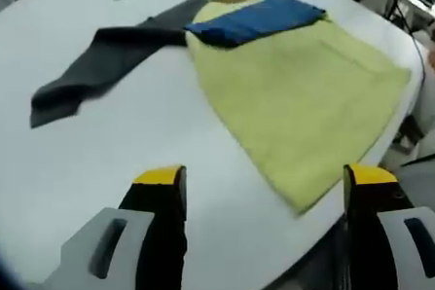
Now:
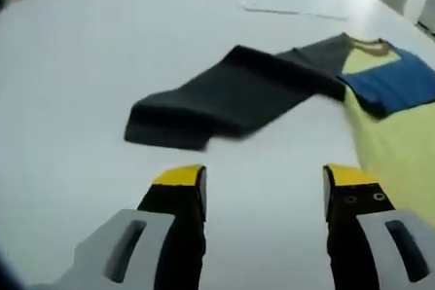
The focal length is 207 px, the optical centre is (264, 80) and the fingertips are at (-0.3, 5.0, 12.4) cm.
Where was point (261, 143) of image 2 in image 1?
[117, 95]
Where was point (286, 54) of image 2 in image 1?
[142, 24]
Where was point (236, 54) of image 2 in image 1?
[98, 35]
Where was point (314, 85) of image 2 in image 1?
[163, 39]
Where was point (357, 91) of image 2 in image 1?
[201, 35]
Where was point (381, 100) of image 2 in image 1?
[227, 36]
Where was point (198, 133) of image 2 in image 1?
[71, 102]
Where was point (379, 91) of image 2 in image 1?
[225, 30]
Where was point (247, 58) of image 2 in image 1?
[106, 36]
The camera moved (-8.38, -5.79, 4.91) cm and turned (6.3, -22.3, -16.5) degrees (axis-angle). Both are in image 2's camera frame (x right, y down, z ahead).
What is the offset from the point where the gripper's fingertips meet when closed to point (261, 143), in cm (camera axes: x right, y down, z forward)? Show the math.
Match in image 1: (117, 95)
Lens distortion: too large to triangulate
Estimated depth ≈ 19.6 cm
Right of the camera ≈ -0.3 cm
Down from the camera ≈ 6.2 cm
From the fingertips = (right, down, depth) - fingertips = (-0.3, 6.2, 19.6) - (-0.3, 5.0, 12.4) = (0.0, 1.2, 7.2) cm
Would closing now pinch that exact spot? no
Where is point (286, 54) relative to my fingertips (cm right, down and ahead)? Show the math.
Match in image 1: (142, 24)
Lens distortion: too large to triangulate
Estimated depth ≈ 31.9 cm
Right of the camera ≈ 3.5 cm
Down from the camera ≈ -3.9 cm
From the fingertips = (right, down, depth) - fingertips = (3.5, -3.9, 31.9) - (-0.3, 5.0, 12.4) = (3.8, -8.9, 19.5) cm
Would closing now pinch that exact spot? no
